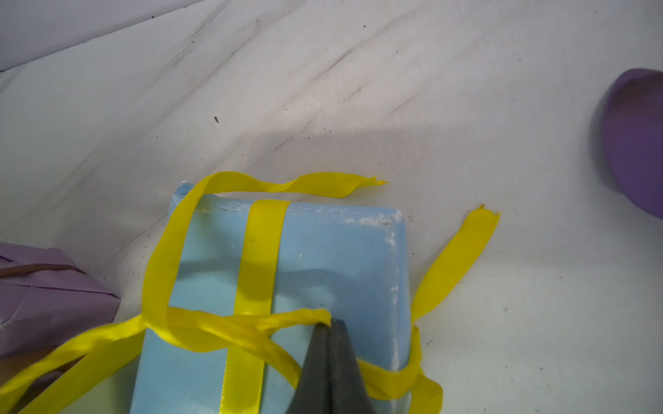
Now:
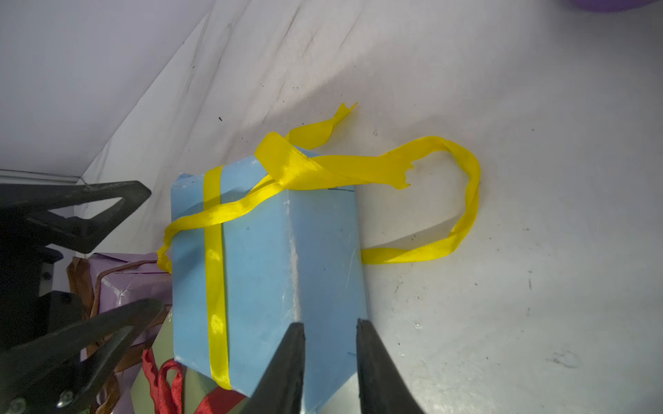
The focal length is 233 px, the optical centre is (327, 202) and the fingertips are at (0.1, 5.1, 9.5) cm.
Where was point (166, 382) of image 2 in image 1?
out of view
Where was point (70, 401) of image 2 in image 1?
out of view
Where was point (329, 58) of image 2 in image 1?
[375, 119]
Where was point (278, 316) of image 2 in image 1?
out of view
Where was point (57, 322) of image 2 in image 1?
out of view
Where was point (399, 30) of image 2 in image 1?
[456, 128]
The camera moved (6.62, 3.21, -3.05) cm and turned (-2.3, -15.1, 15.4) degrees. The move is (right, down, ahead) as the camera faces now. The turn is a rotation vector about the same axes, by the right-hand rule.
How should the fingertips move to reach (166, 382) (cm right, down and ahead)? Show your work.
In image 1: out of view, so can't triangulate
Depth by eye ≈ 19.2 cm
Right of the camera ≈ -13.3 cm
Down from the camera ≈ 13.9 cm
Offset = (right, down, depth) − fingertips = (-13.3, 13.9, 19.2) − (0.1, 5.1, 9.5) = (-13.4, 8.8, 9.7) cm
If I closed now, would that point be between the fingertips? no
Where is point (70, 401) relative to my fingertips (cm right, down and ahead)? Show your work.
In image 1: out of view, so can't triangulate
Depth by eye ≈ 12.6 cm
Right of the camera ≈ -13.9 cm
Down from the camera ≈ 10.1 cm
Offset = (right, down, depth) − fingertips = (-13.9, 10.1, 12.6) − (0.1, 5.1, 9.5) = (-14.0, 5.0, 3.1) cm
If I closed now, would that point be between the fingertips? no
